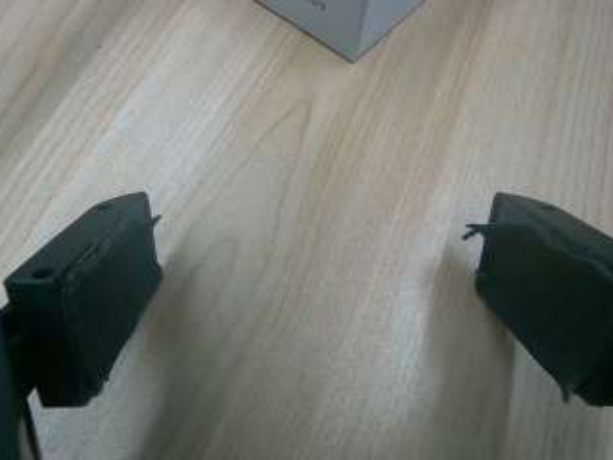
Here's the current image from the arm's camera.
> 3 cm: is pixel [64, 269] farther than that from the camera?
yes
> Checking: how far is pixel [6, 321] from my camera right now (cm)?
6.2 cm
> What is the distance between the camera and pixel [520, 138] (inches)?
4.9 in
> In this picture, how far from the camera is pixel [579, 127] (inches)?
5.0 in
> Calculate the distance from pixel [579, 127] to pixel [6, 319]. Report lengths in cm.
15.0 cm
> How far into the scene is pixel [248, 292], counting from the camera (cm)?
10.2 cm
